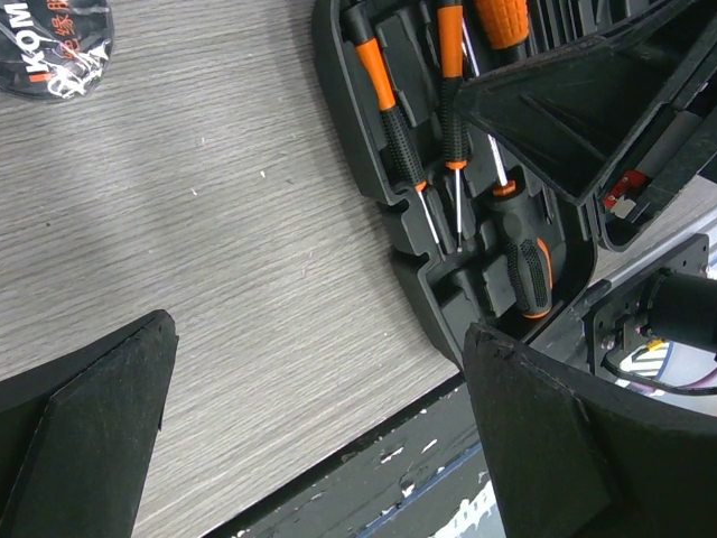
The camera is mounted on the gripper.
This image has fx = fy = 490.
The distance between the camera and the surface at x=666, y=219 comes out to 47 cm.
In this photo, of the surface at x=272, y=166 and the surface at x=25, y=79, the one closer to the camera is the surface at x=25, y=79.
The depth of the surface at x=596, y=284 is 43 cm.
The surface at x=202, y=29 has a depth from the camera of 20 cm.
